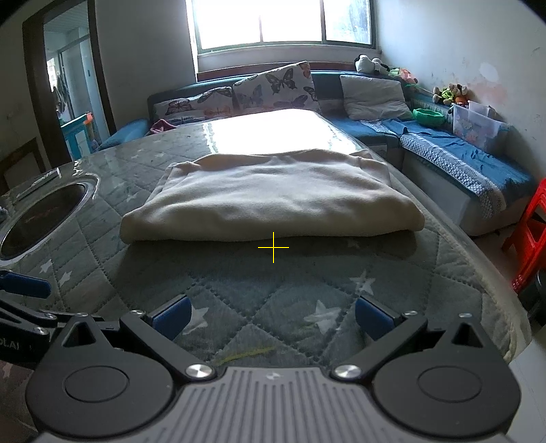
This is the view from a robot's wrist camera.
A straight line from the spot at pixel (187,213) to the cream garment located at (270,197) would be 0.08 metres long.
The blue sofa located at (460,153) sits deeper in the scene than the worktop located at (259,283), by 1.00 metres.
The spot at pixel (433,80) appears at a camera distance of 1.66 metres.
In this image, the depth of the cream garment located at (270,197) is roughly 0.23 metres.
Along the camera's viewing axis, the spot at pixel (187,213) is 0.21 metres out.
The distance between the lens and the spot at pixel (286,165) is 0.29 metres.
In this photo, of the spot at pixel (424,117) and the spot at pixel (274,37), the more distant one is the spot at pixel (274,37).
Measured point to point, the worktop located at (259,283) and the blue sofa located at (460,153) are 1.62 metres apart.
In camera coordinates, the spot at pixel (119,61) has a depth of 1.38 metres.
